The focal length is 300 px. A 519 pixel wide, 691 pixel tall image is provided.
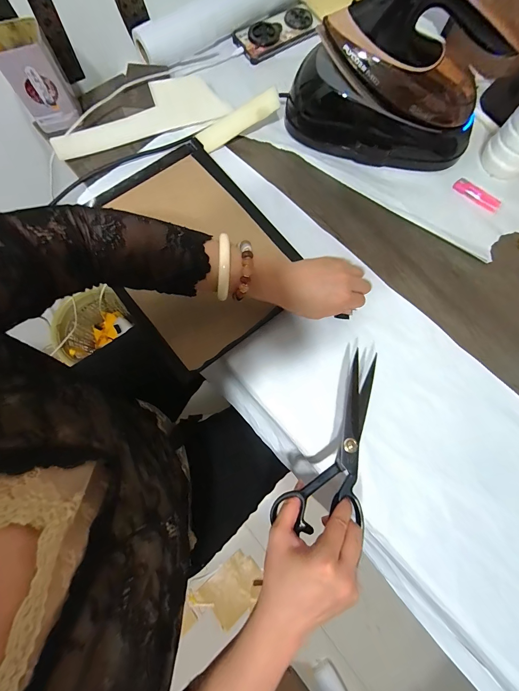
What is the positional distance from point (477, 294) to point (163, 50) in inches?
27.04

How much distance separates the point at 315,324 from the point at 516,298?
0.307 m

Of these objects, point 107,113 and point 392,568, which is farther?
point 107,113

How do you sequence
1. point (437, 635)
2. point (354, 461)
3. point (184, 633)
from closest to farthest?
1. point (354, 461)
2. point (437, 635)
3. point (184, 633)

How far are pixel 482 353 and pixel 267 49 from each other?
65.3 cm

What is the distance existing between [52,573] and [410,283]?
0.506 meters

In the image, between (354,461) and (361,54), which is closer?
(354,461)

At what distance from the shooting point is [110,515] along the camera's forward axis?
0.241m

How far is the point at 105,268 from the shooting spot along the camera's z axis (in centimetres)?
30.5

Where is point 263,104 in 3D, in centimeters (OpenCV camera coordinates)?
(0.6, -37.7, 47.1)

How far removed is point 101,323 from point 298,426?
88.1 centimetres

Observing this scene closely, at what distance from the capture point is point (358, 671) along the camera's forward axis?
3.215ft

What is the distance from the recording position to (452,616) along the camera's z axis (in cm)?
36.5

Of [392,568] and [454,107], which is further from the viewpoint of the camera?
[454,107]

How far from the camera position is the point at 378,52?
40.8 centimetres

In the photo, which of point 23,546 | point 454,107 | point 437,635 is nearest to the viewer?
point 23,546

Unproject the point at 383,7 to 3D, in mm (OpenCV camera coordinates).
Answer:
(159, -432, 385)

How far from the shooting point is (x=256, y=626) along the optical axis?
29.4cm

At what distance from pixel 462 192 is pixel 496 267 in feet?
0.460

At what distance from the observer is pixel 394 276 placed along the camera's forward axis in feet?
1.519

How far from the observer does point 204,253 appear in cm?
33.6

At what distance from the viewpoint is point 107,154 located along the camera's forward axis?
0.510 m

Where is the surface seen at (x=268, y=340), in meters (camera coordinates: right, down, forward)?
(0.013, -0.006, 0.432)
